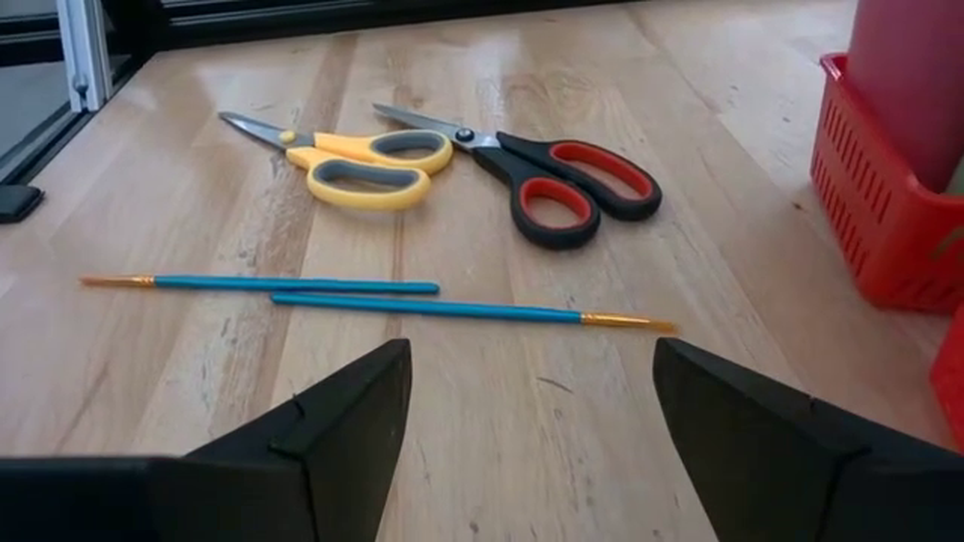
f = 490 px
lateral correction for the scissors near [336, 157]:
left
fingertip advance needed to reach the scissors near [336, 157] (centimeters):
18
Wrist camera up/down from the gripper axis toward the scissors near [336, 157]:
up
